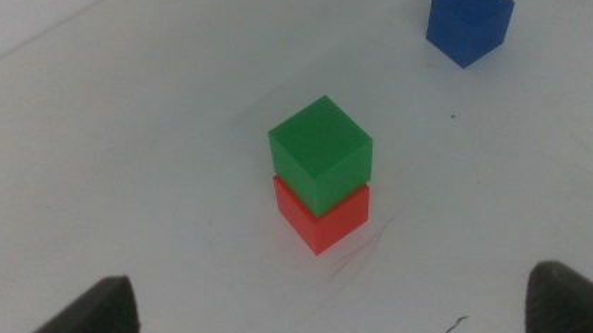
Question: What is the depth separation between the thin dark scratch near (451, 328) and the point at (524, 13), the farther of the two? No need to be exact.
Answer: 16 centimeters

Question: How far does the point at (557, 113) lie from the point of view of this shot? No need to be exact.
Answer: 54 centimeters

Question: Which is closer: the point at (499, 4), the point at (169, 62)?
Answer: The point at (499, 4)

Question: Say how far the thin dark scratch near (451, 328) is from the point at (214, 283). No need to be exact.
Answer: 18 centimeters

